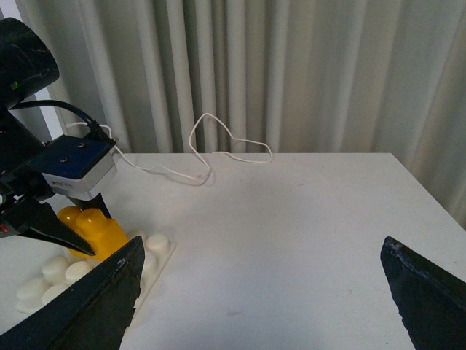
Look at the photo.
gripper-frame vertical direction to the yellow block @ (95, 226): Down.
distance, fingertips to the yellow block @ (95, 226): 232 mm.
